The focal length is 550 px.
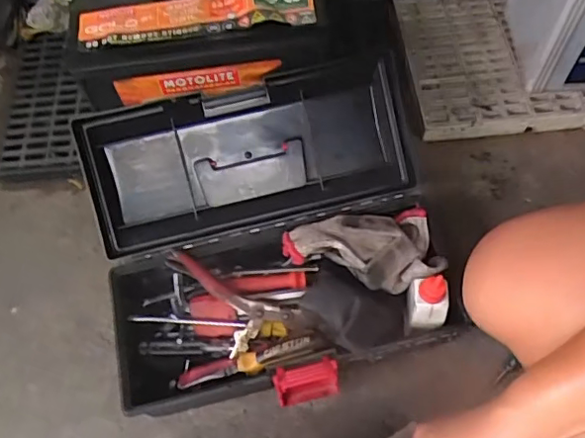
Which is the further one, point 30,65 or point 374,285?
point 30,65

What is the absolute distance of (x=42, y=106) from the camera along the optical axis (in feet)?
2.852

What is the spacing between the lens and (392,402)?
647 millimetres

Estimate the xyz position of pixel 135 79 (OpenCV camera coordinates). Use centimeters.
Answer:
(-18.7, -16.6, 65.7)

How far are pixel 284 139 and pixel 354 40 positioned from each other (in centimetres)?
16.0

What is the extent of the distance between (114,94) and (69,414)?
0.388 m

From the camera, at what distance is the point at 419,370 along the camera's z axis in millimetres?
656

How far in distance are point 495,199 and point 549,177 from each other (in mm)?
91

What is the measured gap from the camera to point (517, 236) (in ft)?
1.552

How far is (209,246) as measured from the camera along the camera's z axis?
0.650 meters

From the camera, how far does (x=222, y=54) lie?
0.638 meters

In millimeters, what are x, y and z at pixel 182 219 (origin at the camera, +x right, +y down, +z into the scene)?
(-135, 0, 681)

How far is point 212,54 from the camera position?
63.5cm

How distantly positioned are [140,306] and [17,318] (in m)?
0.183

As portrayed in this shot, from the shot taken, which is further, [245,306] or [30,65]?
[30,65]

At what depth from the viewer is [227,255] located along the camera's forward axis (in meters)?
0.663

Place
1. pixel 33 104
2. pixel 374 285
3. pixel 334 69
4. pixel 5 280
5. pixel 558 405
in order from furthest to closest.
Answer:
1. pixel 33 104
2. pixel 5 280
3. pixel 334 69
4. pixel 374 285
5. pixel 558 405

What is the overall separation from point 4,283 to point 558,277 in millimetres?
668

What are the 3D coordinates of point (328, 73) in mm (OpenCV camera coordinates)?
(42, -172, 656)

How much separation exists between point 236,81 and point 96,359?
1.255ft

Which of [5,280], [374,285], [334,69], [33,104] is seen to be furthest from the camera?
[33,104]

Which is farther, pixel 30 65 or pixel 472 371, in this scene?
pixel 30 65

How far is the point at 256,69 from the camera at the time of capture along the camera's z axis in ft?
2.151
